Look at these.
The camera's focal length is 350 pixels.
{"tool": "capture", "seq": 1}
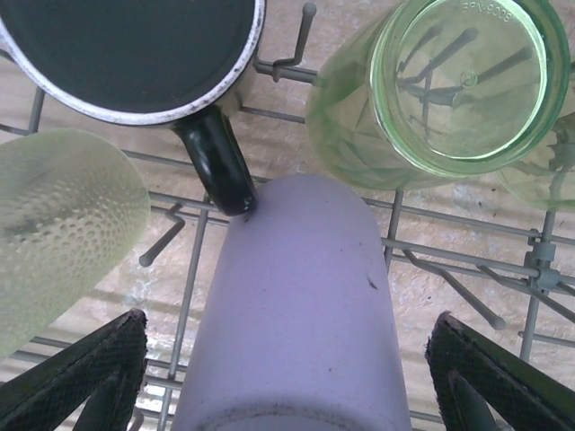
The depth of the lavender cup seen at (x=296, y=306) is 94 mm.
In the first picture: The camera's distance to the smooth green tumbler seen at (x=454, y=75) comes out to 111 mm.
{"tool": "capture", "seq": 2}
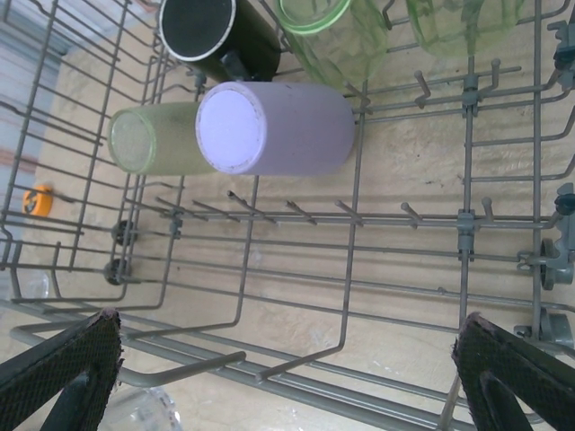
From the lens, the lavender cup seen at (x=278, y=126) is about 230 mm away.
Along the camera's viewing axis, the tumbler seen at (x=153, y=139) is 299 mm out.
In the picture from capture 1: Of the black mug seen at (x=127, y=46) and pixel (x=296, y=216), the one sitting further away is pixel (x=296, y=216).
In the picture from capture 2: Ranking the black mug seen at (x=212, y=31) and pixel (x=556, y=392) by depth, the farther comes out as the black mug seen at (x=212, y=31).
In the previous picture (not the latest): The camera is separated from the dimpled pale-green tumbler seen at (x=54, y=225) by 131 mm.
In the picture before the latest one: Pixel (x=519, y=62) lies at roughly 111 mm from the camera.
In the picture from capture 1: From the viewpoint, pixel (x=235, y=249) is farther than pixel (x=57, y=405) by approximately 66 mm.
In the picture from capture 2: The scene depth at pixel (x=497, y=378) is 76 mm.
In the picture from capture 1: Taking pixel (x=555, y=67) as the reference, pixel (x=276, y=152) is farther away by 130 mm.
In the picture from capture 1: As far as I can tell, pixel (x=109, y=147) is 179 mm from the camera.
